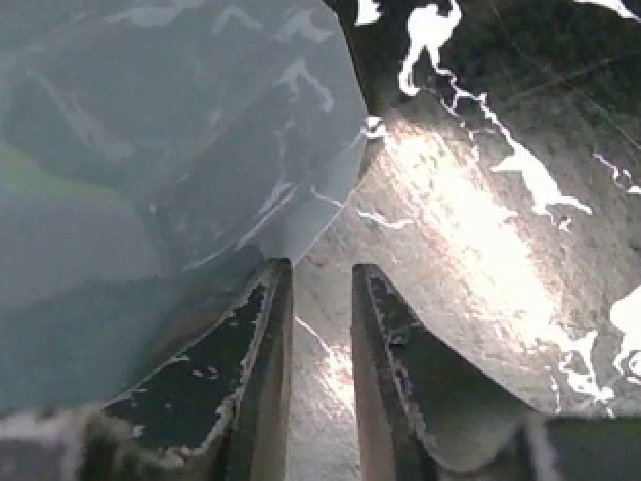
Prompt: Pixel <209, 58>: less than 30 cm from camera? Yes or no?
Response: Yes.

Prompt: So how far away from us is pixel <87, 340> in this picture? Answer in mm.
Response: 109 mm.

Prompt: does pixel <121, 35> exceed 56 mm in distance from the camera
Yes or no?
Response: Yes.

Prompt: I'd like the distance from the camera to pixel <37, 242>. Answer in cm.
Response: 10.2 cm.

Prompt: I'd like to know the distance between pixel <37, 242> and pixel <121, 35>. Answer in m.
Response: 0.042 m.

